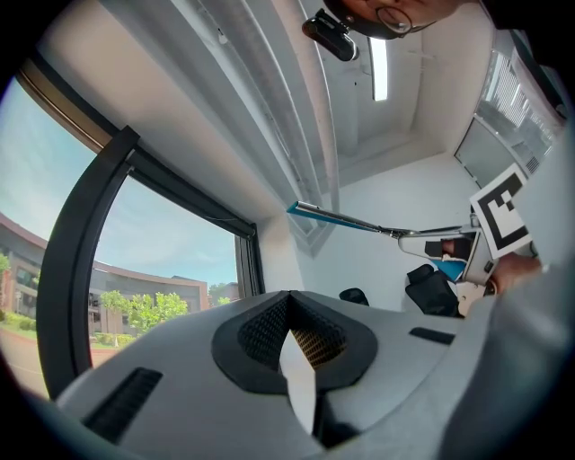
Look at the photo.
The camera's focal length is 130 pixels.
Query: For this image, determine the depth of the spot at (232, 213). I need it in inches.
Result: 32.6 in.
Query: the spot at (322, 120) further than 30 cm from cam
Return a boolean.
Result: True
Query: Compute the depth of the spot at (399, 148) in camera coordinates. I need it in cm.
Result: 179.0 cm.
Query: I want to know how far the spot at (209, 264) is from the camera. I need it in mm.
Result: 747 mm.
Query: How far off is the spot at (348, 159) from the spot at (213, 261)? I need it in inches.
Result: 97.6 in.
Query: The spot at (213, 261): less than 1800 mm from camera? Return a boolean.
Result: True
